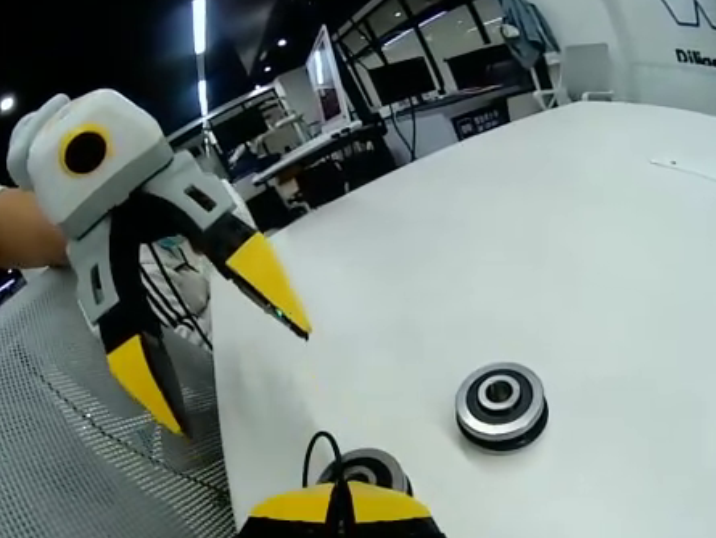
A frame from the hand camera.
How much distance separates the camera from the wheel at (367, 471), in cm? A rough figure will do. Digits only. 13
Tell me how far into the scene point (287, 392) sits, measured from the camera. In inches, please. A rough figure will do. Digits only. 9
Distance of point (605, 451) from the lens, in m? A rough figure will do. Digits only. 0.10
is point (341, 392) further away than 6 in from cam yep
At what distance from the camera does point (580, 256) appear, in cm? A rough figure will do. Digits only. 22
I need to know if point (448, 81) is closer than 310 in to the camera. yep
